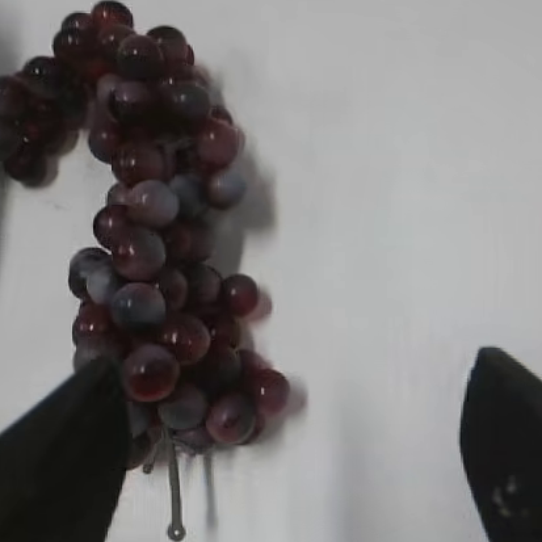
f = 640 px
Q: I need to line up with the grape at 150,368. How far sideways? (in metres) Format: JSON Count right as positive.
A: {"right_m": -0.048}
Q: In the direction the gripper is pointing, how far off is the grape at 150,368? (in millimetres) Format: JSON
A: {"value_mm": 86}
